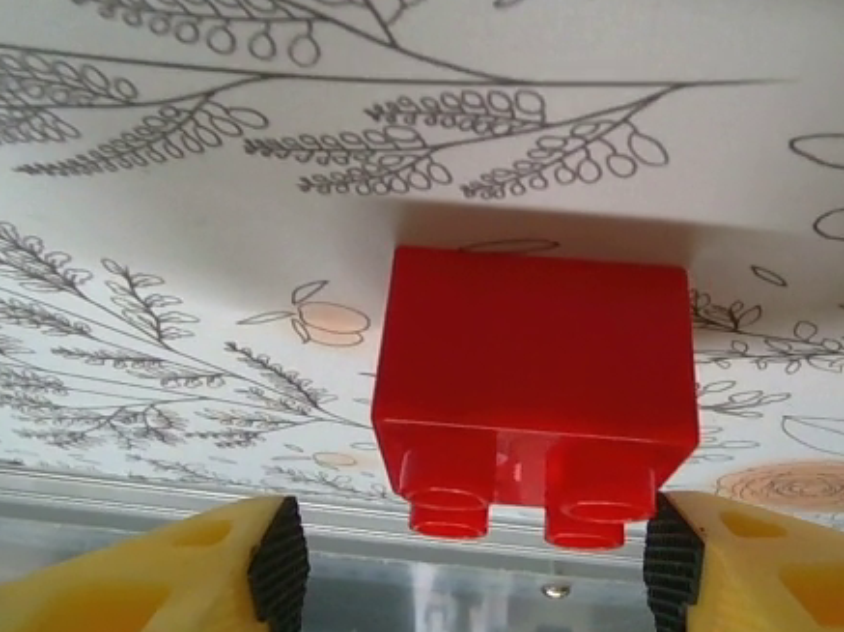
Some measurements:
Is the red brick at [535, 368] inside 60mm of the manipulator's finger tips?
yes
